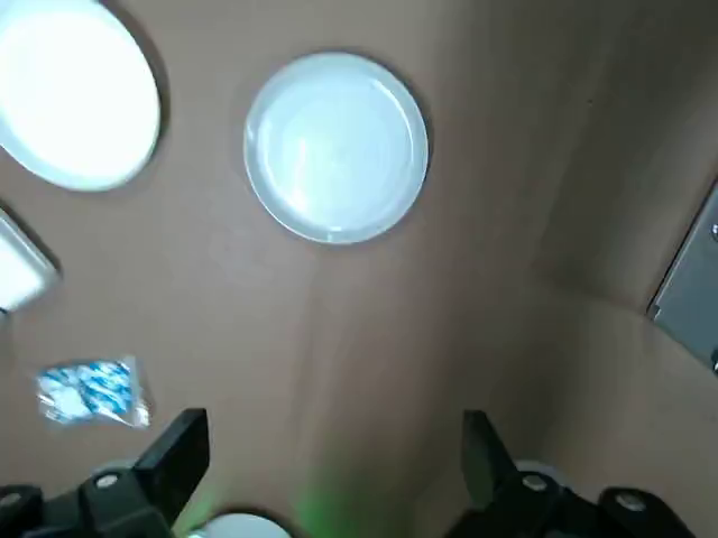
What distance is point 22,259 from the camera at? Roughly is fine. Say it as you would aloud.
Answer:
Forty-eight centimetres
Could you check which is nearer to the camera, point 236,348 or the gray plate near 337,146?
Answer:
The gray plate near 337,146
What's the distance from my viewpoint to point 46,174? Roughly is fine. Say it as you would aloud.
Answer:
Forty-six centimetres
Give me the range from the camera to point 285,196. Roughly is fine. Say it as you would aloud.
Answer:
Forty-seven centimetres
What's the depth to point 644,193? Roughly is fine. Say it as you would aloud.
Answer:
Forty-six centimetres
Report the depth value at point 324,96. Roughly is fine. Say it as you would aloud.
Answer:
Forty-three centimetres
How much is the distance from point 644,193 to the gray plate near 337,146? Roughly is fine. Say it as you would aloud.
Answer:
Thirty-three centimetres
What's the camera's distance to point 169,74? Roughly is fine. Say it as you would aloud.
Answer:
Forty-three centimetres
